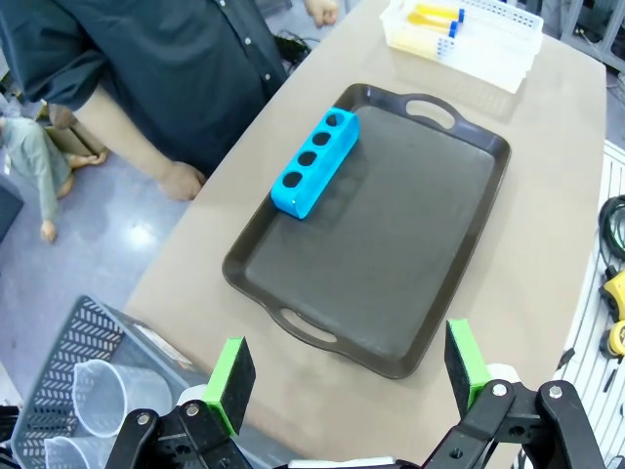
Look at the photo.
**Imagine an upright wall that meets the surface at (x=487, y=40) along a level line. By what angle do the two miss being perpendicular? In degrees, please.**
4

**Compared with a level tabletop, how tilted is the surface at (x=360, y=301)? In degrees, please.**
1

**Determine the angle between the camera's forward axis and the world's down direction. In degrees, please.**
24

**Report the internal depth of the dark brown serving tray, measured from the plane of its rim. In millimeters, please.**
25

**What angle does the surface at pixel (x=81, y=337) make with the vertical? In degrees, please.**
3

